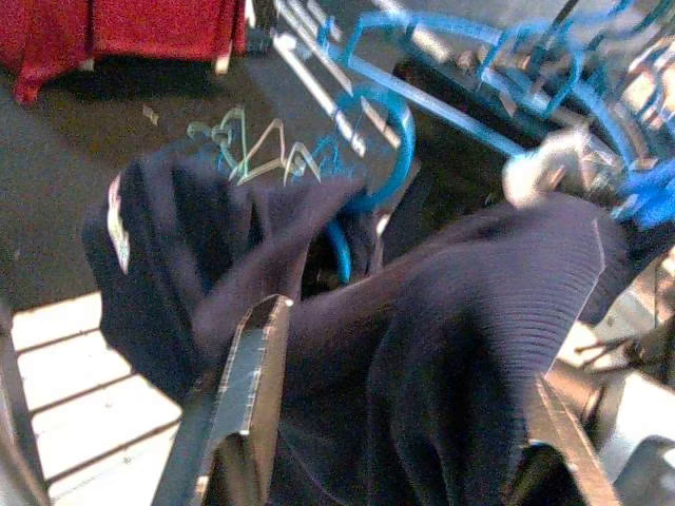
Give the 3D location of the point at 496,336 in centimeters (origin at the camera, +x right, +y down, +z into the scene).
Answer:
(2.6, 1.5, 7.2)

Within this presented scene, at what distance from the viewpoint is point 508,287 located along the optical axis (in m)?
0.077

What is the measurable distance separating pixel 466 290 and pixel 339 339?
4.7cm

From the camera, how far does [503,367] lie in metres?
0.070

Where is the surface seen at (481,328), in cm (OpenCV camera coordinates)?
(2.4, 1.3, 7.3)

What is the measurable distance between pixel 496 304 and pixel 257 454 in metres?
0.047

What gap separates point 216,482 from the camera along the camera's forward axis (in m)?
0.063

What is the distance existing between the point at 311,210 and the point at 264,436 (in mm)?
104

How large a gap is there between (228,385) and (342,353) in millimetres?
47

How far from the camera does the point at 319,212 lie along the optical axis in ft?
0.537

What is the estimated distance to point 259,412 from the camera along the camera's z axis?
7.2 centimetres

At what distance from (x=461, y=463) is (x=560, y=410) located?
2.0 centimetres

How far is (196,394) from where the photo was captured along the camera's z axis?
0.073m

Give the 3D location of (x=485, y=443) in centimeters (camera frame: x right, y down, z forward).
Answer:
(2.5, 3.2, 7.2)

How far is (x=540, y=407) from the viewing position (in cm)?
6.9

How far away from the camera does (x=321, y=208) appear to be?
0.546ft

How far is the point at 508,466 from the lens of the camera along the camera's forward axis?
0.069 m

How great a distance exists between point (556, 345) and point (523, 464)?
2.0 cm
